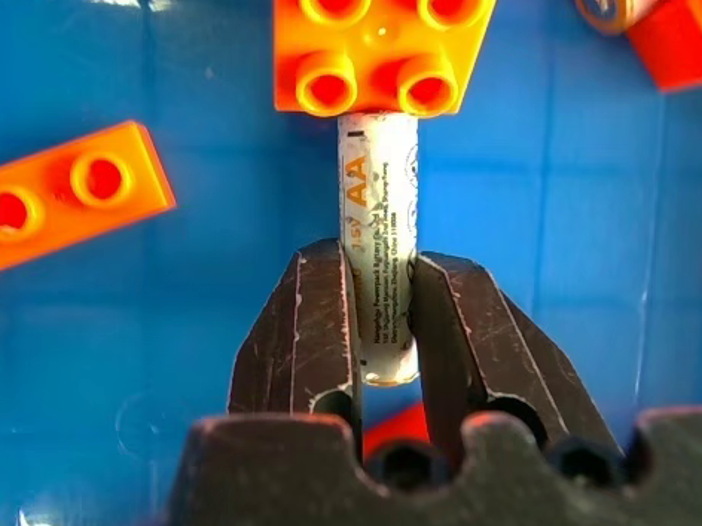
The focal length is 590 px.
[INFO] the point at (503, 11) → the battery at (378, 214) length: 49 millimeters
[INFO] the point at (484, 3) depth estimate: 80 millimeters
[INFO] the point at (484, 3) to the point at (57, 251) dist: 85 millimeters
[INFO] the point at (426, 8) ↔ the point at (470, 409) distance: 53 millimeters
